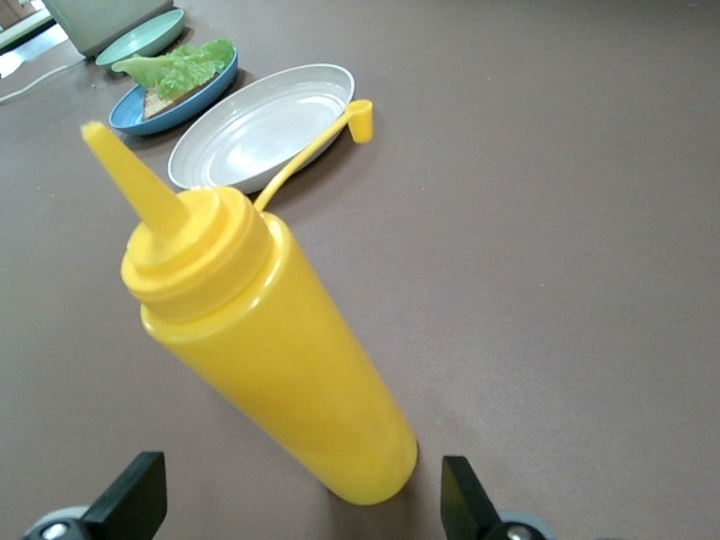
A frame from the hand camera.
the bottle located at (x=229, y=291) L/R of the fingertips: Left
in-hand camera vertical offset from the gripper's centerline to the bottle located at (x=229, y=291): Up by 6.6 cm
